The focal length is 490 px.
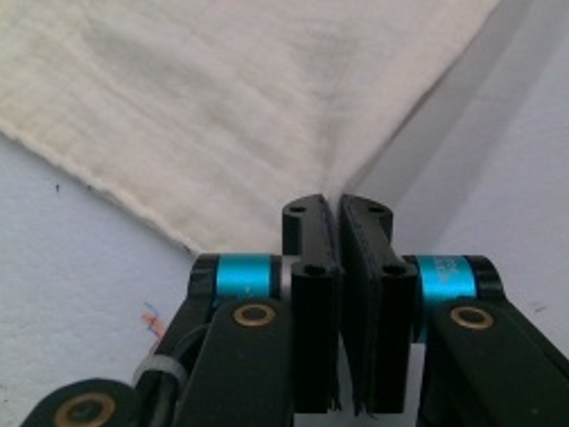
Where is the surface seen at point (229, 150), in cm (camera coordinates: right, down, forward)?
(-1.6, -1.8, 13.8)

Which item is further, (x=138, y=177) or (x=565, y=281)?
(x=138, y=177)

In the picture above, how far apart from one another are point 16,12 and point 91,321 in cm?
12.6

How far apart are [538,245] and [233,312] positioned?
81 millimetres

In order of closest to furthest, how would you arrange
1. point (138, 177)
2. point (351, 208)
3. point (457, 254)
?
1. point (351, 208)
2. point (457, 254)
3. point (138, 177)

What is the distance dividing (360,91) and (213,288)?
3.31 inches

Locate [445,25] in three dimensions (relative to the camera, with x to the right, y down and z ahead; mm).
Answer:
(49, -57, 149)

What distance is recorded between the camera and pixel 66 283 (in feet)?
0.413

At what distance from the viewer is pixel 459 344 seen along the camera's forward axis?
6.3 centimetres

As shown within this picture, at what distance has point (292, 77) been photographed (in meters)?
0.147

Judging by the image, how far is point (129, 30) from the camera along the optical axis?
6.52 inches

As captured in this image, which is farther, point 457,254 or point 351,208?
point 457,254

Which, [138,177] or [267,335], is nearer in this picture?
[267,335]

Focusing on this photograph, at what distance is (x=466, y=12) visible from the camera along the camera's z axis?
0.494 feet

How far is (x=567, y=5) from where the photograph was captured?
0.147m

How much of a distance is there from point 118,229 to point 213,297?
2.40 inches

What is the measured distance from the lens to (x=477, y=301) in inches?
2.84

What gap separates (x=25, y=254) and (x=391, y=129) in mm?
105

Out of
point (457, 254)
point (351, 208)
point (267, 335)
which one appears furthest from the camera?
point (457, 254)

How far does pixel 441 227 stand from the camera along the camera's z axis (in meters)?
0.120

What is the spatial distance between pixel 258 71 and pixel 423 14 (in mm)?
54

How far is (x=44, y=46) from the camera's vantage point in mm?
168

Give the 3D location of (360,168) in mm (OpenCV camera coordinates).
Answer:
(20, -12, 129)
